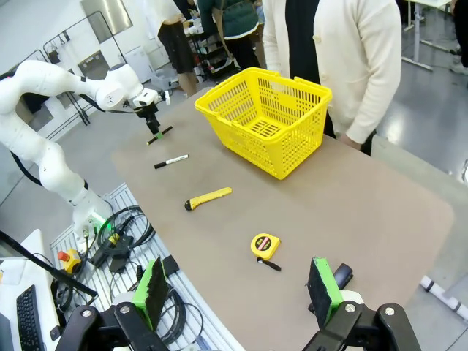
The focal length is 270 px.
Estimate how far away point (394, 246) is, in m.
0.52
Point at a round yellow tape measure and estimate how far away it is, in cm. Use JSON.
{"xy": [264, 246], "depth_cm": 60.3}
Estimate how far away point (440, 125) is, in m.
1.82
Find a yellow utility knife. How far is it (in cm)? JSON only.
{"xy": [208, 199], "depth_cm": 76.4}
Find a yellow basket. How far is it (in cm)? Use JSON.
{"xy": [264, 117], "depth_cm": 93.7}
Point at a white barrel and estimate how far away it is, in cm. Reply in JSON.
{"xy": [170, 162], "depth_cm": 93.8}
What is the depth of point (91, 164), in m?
2.86
